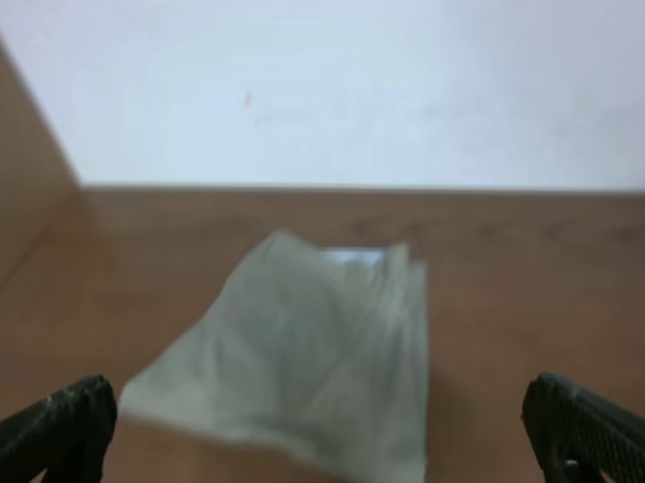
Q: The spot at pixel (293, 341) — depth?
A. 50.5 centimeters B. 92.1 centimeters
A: A
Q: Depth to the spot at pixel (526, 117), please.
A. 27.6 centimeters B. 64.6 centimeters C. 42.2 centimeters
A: B
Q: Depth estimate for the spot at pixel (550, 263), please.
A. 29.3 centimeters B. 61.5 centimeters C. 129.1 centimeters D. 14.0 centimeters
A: B
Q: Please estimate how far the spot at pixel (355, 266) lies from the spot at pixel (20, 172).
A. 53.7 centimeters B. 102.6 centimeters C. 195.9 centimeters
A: A
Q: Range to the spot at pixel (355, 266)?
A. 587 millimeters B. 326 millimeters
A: A
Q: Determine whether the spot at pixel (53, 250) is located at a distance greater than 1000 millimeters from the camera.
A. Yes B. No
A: B
